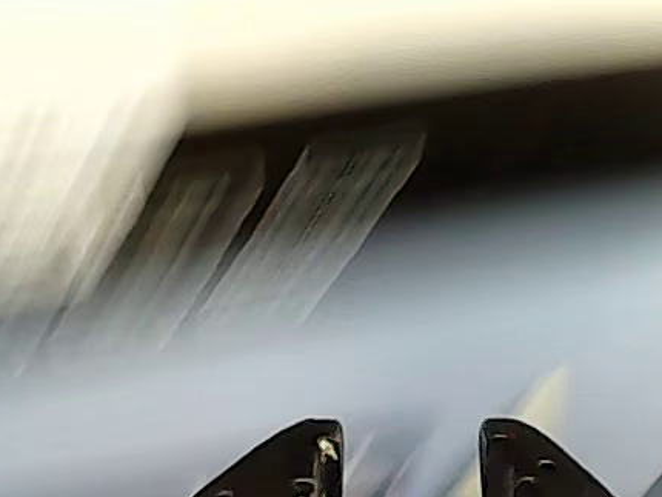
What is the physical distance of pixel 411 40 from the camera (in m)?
0.144

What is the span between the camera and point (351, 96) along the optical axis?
0.476 ft

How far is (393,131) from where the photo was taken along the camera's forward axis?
150mm

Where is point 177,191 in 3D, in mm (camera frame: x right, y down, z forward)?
(-22, -8, 144)

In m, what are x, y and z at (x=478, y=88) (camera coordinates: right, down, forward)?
(0.022, -0.024, 0.151)

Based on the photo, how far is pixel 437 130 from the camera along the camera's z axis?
0.501ft

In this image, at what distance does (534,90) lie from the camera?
0.505 ft

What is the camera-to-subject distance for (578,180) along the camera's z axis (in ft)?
0.545

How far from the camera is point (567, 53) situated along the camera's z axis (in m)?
0.152

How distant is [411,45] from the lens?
0.144 meters

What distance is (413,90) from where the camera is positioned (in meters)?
0.148

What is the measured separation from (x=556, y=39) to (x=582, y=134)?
0.73 inches

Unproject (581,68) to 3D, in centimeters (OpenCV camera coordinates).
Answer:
(3.9, -2.8, 15.5)
